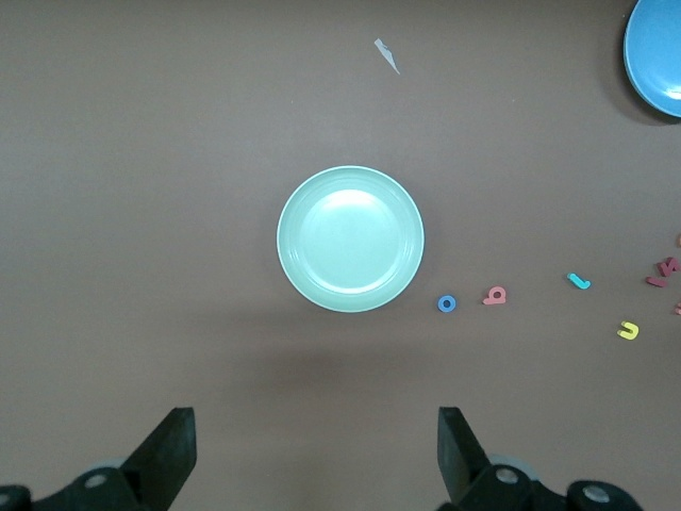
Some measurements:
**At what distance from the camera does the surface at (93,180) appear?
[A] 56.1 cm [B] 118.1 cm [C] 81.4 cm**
A

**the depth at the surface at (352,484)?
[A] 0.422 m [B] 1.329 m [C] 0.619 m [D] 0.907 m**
C

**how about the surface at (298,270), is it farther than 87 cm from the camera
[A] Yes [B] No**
B

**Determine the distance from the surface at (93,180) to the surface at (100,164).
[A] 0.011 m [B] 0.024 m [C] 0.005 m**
B

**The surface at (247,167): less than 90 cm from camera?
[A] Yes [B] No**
A

